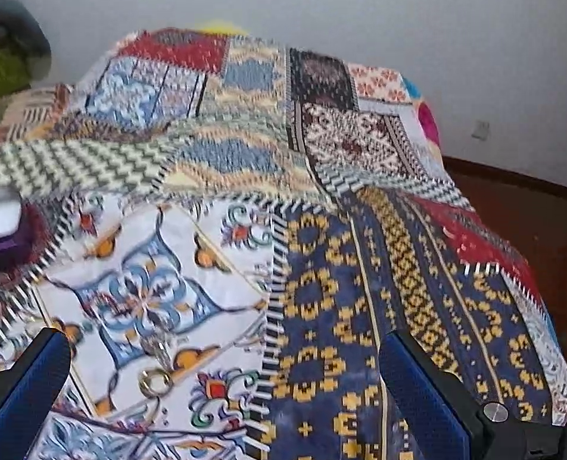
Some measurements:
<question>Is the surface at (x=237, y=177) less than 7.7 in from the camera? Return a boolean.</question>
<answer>False</answer>
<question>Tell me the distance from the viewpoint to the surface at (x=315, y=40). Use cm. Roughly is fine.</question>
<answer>141 cm</answer>
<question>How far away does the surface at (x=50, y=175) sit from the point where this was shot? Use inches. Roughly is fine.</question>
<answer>13 in</answer>
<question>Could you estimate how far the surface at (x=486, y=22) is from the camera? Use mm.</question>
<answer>1253 mm</answer>
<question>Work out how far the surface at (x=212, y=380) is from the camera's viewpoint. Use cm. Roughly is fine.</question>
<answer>21 cm</answer>
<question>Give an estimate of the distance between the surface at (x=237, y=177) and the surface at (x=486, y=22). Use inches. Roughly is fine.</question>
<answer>61 in</answer>
